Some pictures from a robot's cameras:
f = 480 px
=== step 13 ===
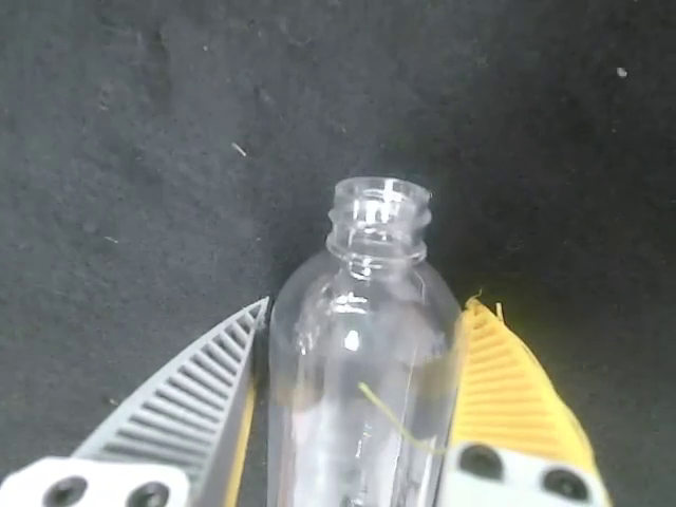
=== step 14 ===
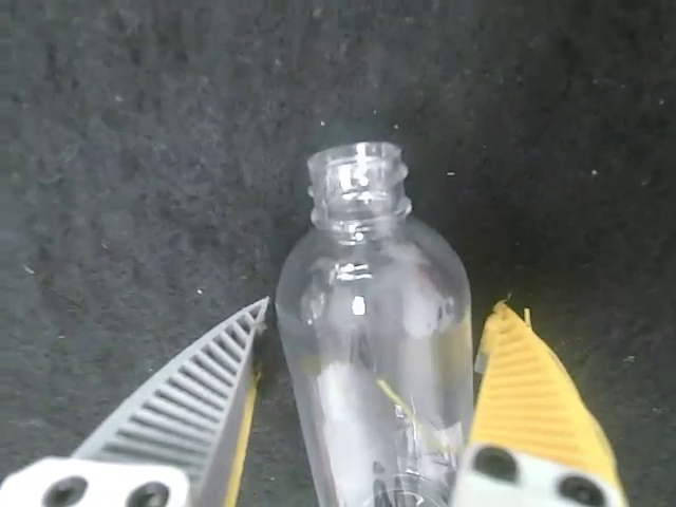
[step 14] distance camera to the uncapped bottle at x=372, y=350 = 10.1 centimetres
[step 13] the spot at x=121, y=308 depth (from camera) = 13.0 centimetres
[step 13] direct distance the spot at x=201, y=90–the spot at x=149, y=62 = 1.3 centimetres
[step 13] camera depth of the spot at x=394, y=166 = 11.1 centimetres
